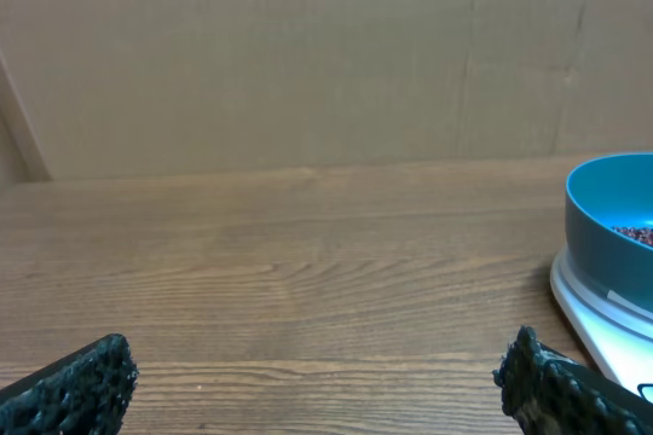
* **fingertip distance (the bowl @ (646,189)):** 36.8 cm
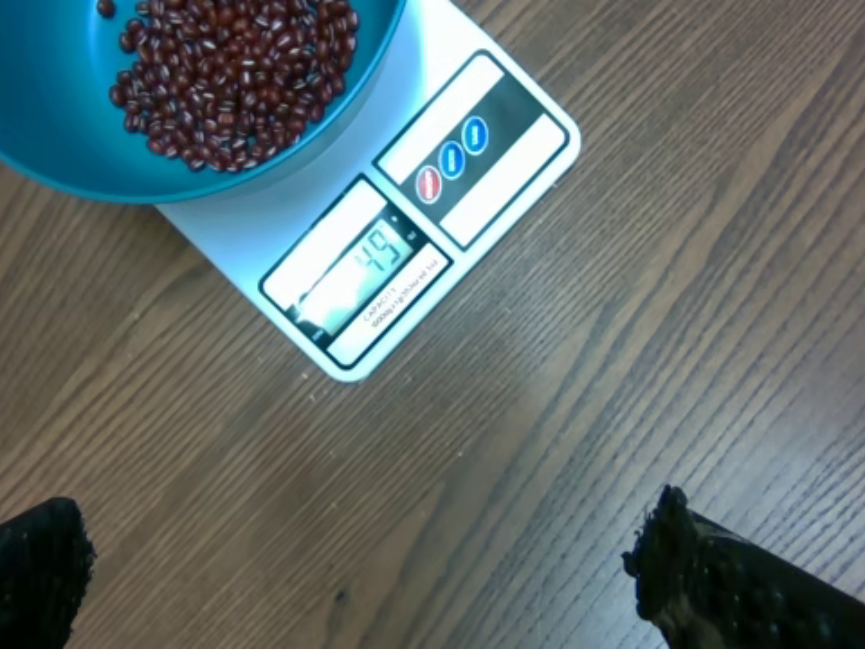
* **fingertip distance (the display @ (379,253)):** 17.2 cm
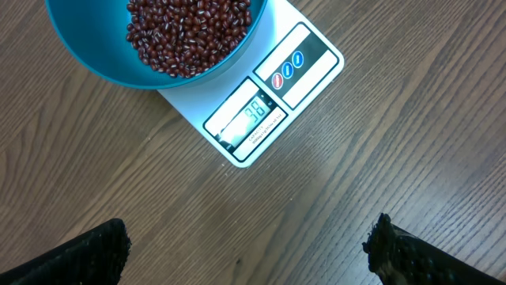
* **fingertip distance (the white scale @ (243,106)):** 17.4 cm
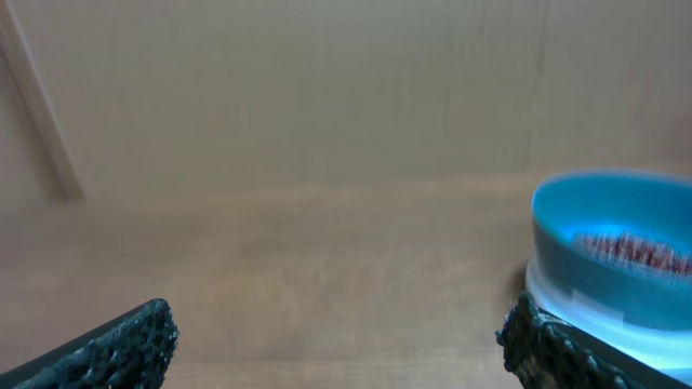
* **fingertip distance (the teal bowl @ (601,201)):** 36.5 cm
